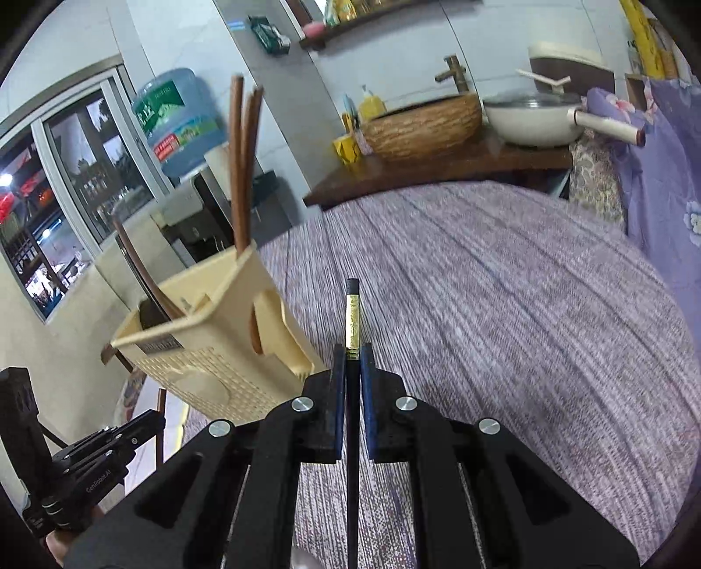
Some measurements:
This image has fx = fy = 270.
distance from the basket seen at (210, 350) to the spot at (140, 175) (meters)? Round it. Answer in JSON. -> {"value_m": 1.12}
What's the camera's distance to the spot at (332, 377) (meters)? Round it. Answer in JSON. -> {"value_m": 0.09}
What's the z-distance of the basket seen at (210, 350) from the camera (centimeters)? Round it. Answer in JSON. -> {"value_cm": 12}
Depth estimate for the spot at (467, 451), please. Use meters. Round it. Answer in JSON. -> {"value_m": 0.06}
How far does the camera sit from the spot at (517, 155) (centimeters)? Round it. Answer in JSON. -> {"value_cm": 48}
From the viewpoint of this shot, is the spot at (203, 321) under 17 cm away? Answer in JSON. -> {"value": true}
